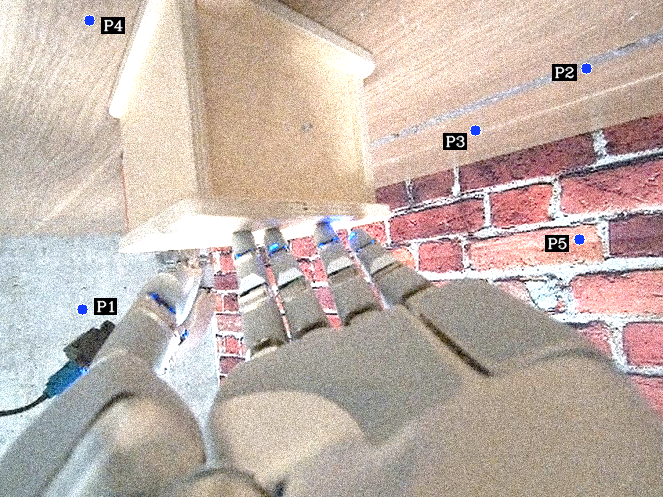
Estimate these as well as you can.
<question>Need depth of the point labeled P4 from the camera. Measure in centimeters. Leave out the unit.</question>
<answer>15.0</answer>
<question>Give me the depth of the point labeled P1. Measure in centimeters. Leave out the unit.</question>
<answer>80.0</answer>
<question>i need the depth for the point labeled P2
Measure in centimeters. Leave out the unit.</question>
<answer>29.9</answer>
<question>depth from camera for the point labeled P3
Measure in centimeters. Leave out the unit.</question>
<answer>42.4</answer>
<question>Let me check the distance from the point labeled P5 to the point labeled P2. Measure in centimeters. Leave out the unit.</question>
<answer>29.7</answer>
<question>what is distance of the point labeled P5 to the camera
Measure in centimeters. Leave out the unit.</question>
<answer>51.8</answer>
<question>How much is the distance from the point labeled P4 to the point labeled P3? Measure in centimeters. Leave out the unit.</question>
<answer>41.4</answer>
